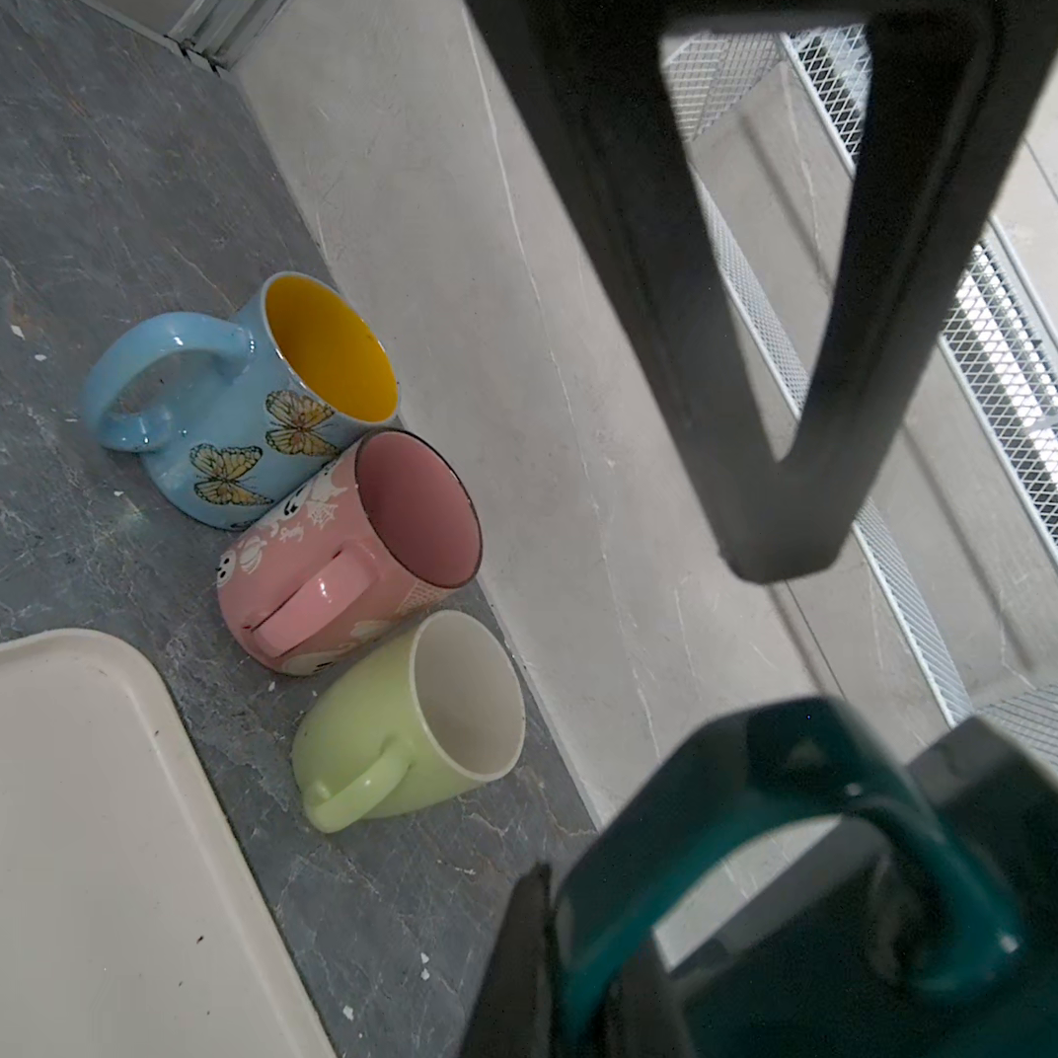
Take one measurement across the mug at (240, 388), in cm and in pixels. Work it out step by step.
True span: about 12.6 cm
Opposite edges: (144, 460), (349, 308)
Span in the image = sqrt((349 - 144)^2 + (460 - 308)^2) = 255 px
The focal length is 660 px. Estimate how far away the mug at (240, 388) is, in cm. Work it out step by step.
Depth = focal length * true span / span in the image = 660 * 12.6 / 255 = 32.6 cm
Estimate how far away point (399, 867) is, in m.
0.376
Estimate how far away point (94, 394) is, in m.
0.285
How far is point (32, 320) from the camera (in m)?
0.333
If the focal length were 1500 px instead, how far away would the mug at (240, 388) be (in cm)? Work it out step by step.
Depth = focal length * true span / span in the image = 1500 * 12.6 / 255 = 74.1 cm
